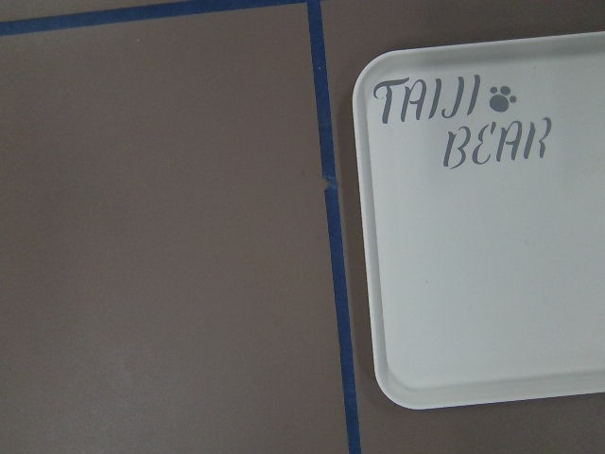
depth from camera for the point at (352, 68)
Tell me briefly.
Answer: Roughly 32.3 cm.
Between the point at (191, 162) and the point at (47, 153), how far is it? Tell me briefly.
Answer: approx 10.9 cm
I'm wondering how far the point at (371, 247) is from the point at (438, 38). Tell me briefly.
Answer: I get 16.0 cm.
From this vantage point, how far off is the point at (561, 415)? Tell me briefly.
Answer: About 35.0 cm from the camera.
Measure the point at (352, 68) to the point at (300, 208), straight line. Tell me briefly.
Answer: ~11.0 cm
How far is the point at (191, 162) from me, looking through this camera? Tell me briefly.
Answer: Roughly 33.1 cm from the viewpoint.
